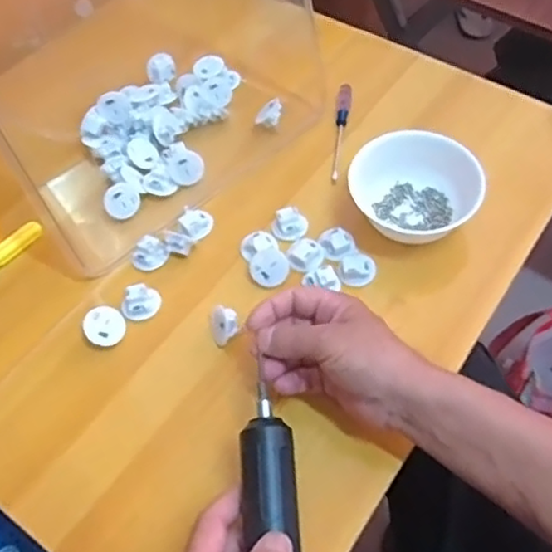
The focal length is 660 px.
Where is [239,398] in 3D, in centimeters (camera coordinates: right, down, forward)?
(-2.8, 9.5, 51.9)

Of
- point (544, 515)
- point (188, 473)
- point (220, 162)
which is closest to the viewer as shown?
point (544, 515)

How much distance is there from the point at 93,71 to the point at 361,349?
0.452 m

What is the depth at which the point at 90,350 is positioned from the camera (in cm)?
54.1

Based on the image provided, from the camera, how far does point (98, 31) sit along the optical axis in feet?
2.304

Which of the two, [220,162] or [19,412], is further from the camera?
[220,162]

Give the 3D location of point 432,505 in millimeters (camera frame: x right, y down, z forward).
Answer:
(133, 193, 559)

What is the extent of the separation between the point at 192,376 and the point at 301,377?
93 millimetres

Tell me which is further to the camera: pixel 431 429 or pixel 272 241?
pixel 272 241

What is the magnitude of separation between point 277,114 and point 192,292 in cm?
20.4

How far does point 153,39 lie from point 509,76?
0.627 m

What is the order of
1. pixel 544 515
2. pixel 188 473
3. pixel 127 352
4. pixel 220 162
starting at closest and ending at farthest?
pixel 544 515 < pixel 188 473 < pixel 127 352 < pixel 220 162

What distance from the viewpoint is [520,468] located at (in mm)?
410

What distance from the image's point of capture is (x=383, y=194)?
2.005 feet

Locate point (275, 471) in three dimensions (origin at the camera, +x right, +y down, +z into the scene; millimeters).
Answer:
(0, 126, 431)

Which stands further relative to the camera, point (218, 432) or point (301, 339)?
point (218, 432)

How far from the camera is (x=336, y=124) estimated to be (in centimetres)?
66.5

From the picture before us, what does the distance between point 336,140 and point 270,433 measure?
0.328m

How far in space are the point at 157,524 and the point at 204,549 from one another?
7.7 centimetres

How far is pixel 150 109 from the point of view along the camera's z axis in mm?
659

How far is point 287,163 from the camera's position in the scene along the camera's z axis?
2.174 ft

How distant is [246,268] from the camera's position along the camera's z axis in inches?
22.92

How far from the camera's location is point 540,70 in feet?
3.149
